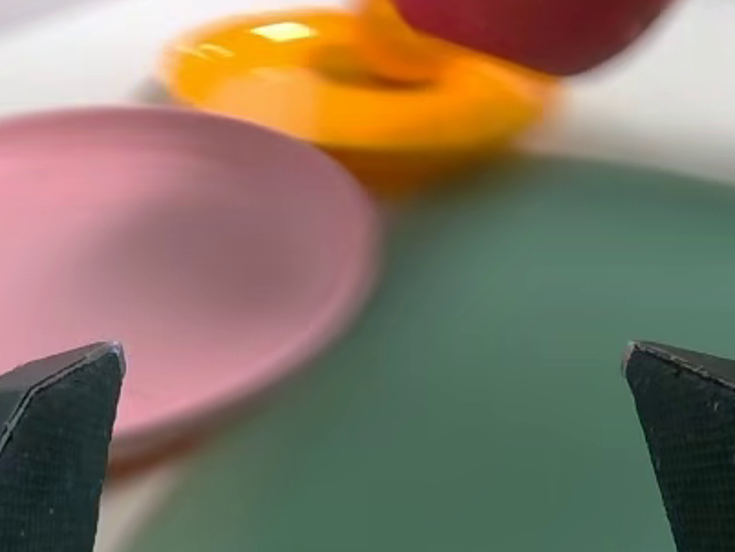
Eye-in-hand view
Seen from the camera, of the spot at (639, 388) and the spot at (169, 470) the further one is the spot at (169, 470).
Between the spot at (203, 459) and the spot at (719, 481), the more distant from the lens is the spot at (203, 459).
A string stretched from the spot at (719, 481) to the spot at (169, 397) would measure 0.133 m.
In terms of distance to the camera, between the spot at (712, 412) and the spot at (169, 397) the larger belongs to the spot at (169, 397).
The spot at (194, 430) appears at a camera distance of 0.177 m.
